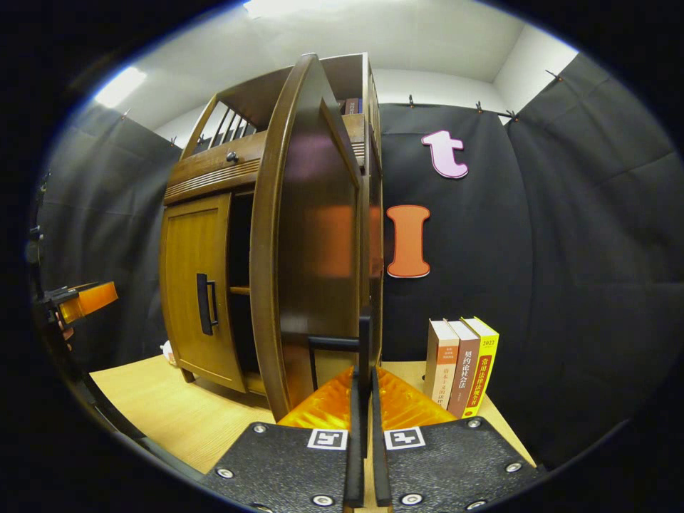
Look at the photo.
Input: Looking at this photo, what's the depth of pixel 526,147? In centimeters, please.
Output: 68.6 cm.
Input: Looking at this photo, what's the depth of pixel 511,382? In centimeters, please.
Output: 67.3 cm.
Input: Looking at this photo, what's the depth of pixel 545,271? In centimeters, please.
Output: 64.1 cm.
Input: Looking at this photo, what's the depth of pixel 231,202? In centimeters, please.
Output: 45.9 cm.
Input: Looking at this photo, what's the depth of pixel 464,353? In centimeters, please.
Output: 35.9 cm.
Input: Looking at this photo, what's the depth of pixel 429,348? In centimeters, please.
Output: 52.0 cm.
